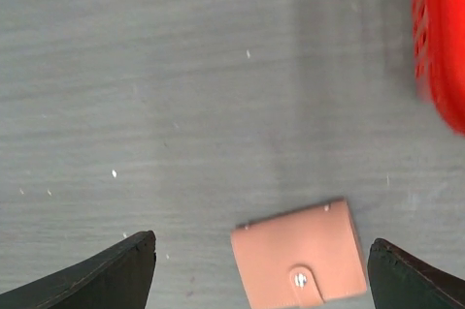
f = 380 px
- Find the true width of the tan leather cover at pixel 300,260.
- 4.2 inches.
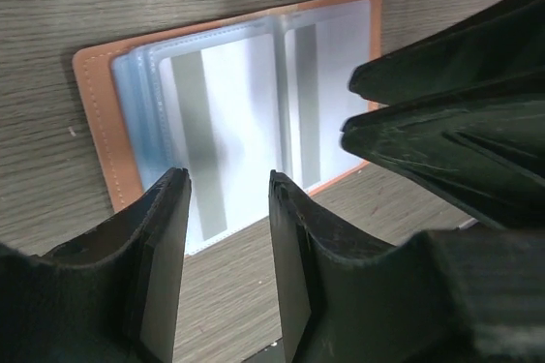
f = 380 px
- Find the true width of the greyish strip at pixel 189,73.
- 0.5 inches.
